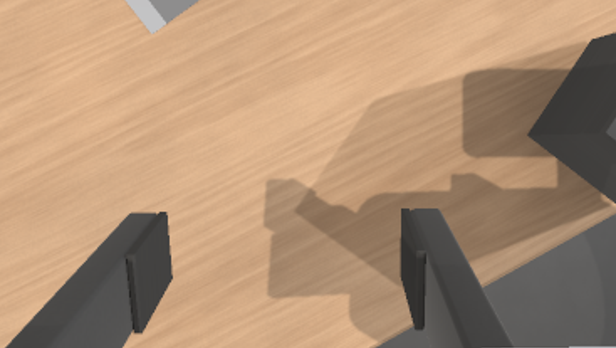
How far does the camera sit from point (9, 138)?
0.606 feet

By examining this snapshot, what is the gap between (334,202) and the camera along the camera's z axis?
7.79 inches

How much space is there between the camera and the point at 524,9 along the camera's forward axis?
0.20 m

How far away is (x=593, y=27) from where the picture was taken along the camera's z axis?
0.673 ft

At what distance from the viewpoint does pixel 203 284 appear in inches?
7.66

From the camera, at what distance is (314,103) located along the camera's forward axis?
195 millimetres

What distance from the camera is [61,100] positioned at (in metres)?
0.19

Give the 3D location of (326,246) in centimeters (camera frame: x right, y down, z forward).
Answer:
(0.7, 2.5, 19.8)

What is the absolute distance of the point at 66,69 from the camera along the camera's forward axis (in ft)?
0.61

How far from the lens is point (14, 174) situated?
0.18 m
